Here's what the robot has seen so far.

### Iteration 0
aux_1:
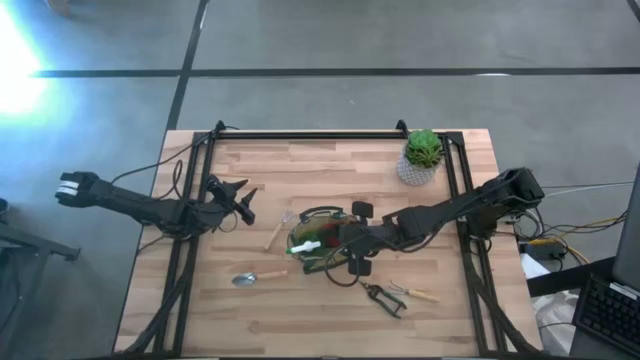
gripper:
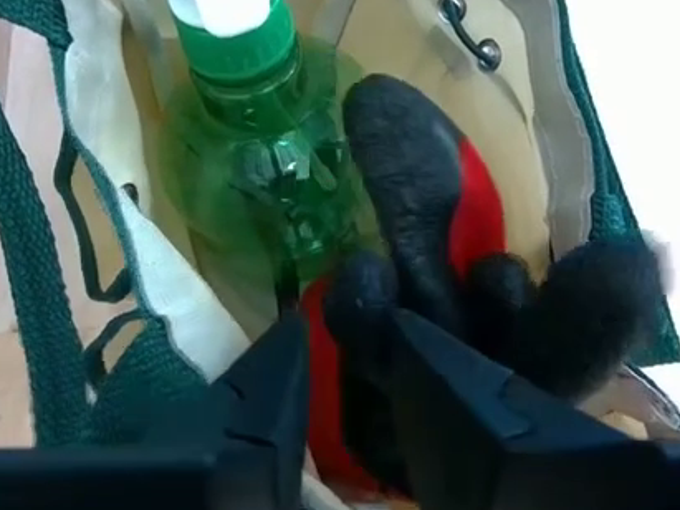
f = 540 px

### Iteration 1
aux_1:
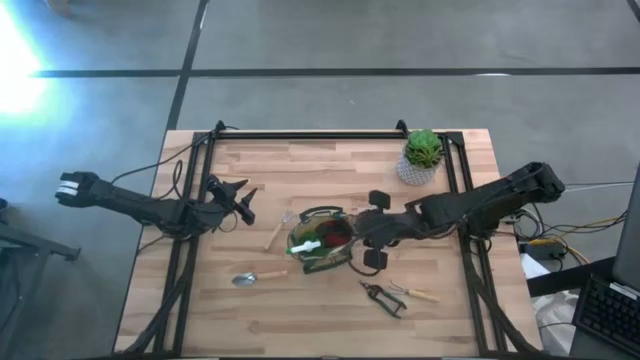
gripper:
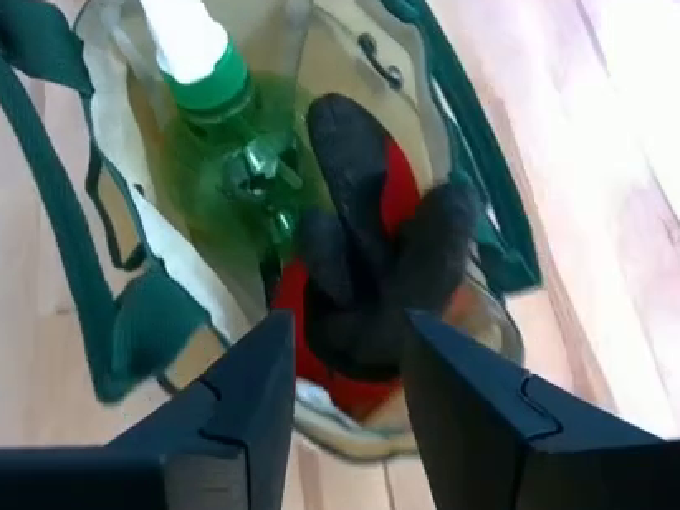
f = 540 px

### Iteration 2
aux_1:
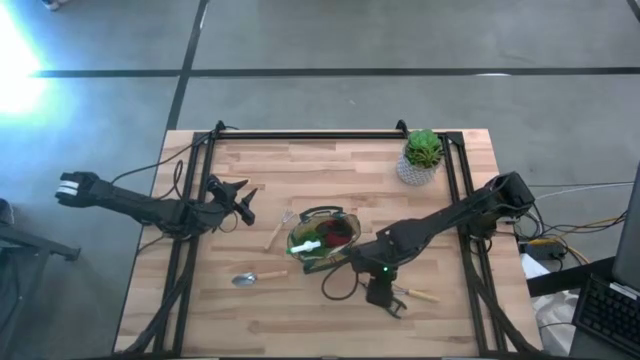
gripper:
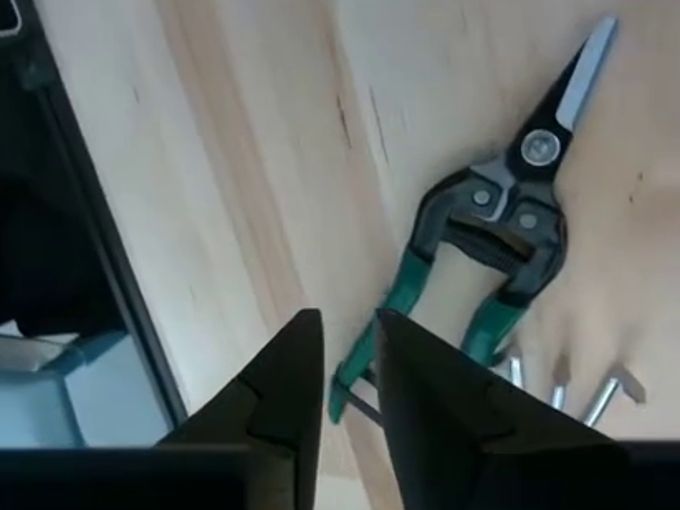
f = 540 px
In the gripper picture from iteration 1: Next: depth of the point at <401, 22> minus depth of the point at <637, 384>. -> -128 millimeters
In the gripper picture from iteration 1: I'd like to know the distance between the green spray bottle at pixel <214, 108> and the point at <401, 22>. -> 77 millimeters
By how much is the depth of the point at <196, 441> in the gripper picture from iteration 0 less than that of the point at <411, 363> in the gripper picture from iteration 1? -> 42 millimeters
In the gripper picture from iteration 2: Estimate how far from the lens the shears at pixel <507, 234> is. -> 171 millimeters
